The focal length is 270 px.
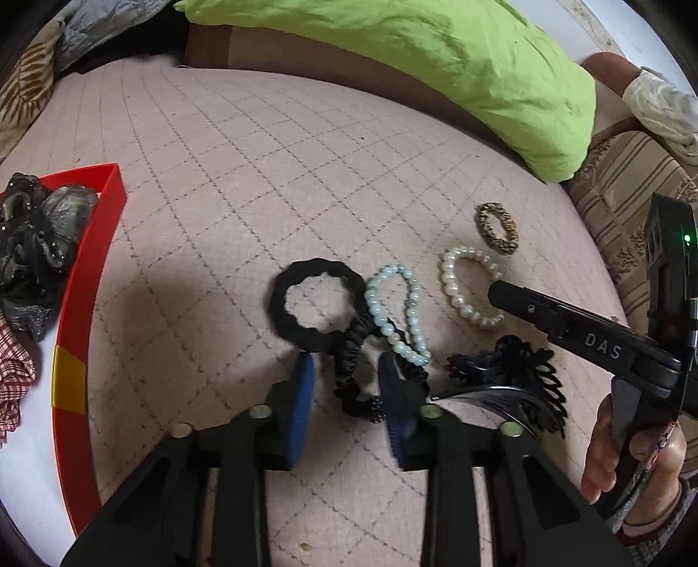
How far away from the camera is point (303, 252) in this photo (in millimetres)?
153

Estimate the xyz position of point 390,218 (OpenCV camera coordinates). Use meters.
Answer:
(0.032, -0.053, 0.189)

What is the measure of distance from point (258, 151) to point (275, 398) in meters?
0.180

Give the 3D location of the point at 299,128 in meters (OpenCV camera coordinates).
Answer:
(-0.043, -0.149, 0.210)

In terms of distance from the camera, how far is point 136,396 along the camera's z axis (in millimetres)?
88

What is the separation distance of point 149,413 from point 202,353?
0.132ft

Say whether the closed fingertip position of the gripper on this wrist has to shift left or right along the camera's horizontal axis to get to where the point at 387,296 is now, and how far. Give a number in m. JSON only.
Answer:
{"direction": "right", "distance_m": 0.024}

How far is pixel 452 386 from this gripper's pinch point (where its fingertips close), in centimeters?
6.8

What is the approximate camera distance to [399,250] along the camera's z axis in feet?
0.584

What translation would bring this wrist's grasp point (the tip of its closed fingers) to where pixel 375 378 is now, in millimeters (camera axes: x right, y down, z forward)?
(15, 10, 1)

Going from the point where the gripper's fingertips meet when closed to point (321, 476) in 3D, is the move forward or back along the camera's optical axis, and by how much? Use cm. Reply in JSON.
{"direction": "back", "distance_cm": 3.0}

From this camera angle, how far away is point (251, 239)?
14.5 cm

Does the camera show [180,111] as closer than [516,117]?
Yes

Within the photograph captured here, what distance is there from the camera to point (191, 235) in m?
0.134

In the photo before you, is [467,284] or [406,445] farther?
[467,284]

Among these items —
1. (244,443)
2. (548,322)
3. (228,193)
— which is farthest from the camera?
(228,193)

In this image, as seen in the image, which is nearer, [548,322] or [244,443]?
[244,443]

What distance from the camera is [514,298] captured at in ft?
0.483

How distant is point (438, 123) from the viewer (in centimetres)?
33.0

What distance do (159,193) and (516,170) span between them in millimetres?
486

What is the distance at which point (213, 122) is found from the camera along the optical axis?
0.607 feet

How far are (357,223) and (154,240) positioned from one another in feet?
0.427

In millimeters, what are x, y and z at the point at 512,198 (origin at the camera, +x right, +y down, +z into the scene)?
(215, -121, 285)

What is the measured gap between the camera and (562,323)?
0.105 meters

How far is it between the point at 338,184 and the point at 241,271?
3.97 inches

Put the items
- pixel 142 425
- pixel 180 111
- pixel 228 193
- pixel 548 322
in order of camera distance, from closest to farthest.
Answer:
1. pixel 142 425
2. pixel 548 322
3. pixel 228 193
4. pixel 180 111

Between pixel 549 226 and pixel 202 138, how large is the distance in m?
0.428
